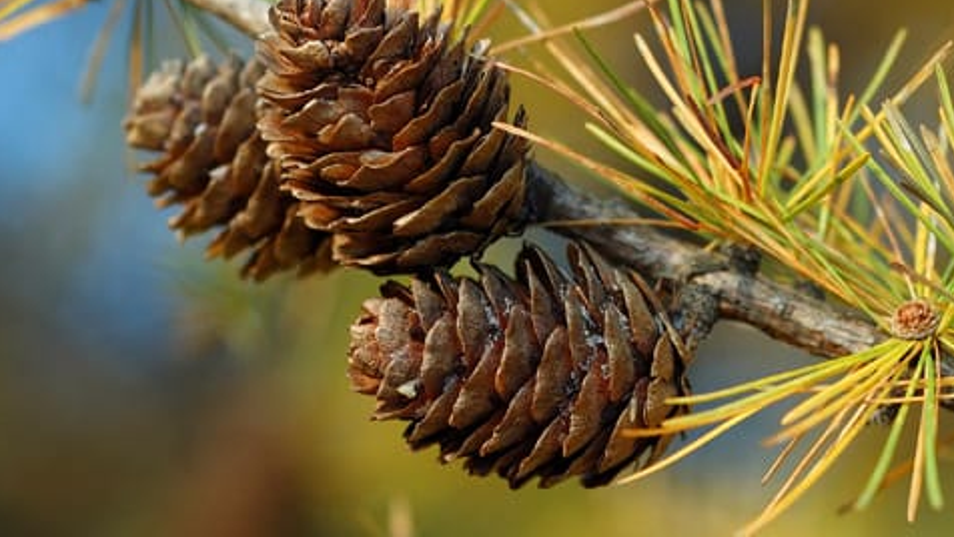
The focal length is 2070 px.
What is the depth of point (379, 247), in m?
0.188
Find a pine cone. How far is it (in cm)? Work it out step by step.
Pixel: (522, 369)
Endpoints: (349, 349), (686, 385)
Size in the image = √((686 - 349)² + (385 - 349)²) = 339 px
Real size ≈ 3.0 cm
Distance = focal length · real size / size in the image = 2070 · 3.0 / 339 = 18.3 cm
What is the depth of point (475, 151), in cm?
18.3
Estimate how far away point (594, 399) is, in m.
0.179
